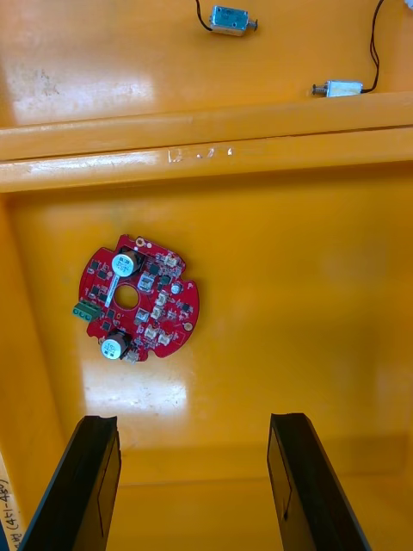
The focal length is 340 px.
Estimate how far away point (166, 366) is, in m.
0.272
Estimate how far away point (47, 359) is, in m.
0.273
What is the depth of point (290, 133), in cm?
16.0
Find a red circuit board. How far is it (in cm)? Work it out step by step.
Position in the image: (176, 318)
Edges: (83, 272), (194, 327)
Span in pixels = √((194 - 83)² + (327 - 272)²) = 124 px
Actual span ≈ 9.1 cm
Depth = focal length × actual span / span in pixels = 340 × 9.1 / 124 = 25.0 cm
